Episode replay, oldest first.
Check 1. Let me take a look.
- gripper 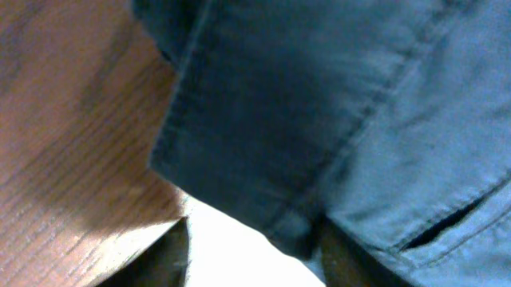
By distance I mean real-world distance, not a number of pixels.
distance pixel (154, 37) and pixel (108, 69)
1.9 cm
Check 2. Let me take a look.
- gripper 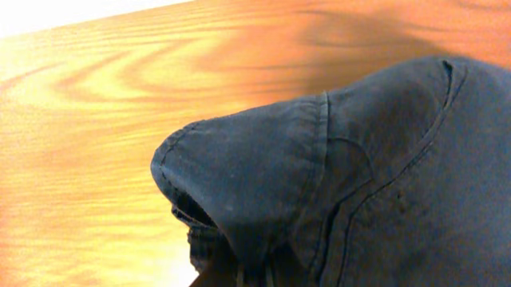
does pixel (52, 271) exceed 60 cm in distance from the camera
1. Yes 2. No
2.
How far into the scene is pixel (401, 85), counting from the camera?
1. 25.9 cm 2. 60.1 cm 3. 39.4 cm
1.
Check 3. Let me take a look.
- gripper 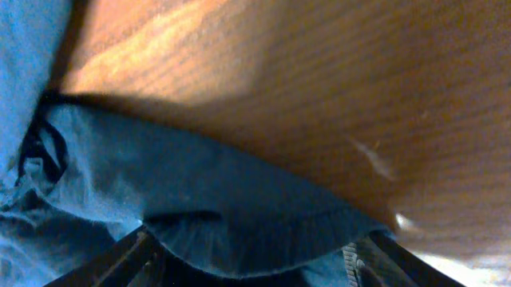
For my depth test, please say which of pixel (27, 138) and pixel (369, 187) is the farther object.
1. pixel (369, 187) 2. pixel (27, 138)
2.
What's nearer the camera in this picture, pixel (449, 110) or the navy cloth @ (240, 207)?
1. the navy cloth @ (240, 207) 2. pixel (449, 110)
2.
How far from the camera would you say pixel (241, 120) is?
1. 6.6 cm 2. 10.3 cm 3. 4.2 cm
2.
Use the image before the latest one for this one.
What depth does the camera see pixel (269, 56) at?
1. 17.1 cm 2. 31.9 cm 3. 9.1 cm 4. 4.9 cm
2.
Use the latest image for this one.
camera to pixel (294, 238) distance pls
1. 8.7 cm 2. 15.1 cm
1.
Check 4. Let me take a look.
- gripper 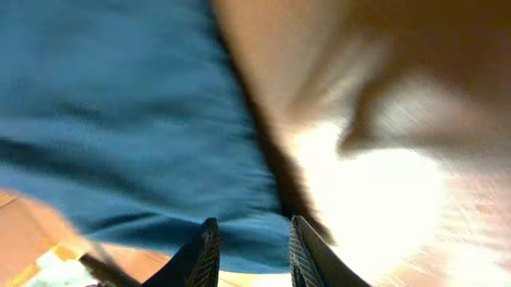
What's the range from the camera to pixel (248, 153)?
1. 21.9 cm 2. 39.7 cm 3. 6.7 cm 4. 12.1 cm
4.
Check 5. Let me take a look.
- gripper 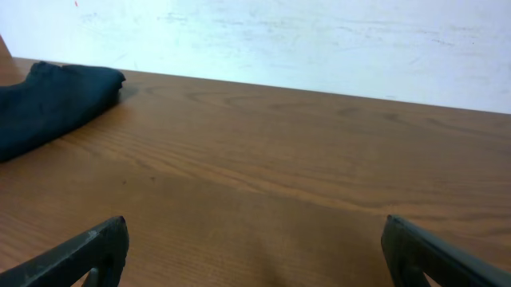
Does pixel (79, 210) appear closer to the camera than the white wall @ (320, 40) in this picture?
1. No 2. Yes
2.
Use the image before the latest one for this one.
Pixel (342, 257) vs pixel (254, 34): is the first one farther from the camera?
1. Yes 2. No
1.
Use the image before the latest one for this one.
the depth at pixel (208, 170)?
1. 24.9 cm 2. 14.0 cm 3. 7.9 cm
2.
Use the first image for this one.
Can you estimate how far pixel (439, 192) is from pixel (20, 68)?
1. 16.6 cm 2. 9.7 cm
1.
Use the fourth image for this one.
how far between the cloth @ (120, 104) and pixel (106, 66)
2.1 cm
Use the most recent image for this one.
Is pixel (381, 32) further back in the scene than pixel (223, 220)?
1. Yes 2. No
1.
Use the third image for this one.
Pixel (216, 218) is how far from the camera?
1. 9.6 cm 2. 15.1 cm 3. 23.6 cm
1.
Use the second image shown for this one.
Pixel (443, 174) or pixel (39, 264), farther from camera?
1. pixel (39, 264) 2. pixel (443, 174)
1.
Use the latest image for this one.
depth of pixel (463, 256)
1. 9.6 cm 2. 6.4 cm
2.
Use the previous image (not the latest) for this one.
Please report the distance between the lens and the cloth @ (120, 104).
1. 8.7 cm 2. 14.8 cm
2.
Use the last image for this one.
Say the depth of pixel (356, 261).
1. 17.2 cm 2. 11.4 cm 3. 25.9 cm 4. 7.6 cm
3.
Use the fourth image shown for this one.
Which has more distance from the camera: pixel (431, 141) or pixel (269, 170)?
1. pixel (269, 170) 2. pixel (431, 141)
1.
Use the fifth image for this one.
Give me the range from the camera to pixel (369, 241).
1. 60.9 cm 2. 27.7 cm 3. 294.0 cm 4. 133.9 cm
2.
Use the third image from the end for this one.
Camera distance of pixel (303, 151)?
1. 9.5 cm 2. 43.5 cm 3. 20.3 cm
1.
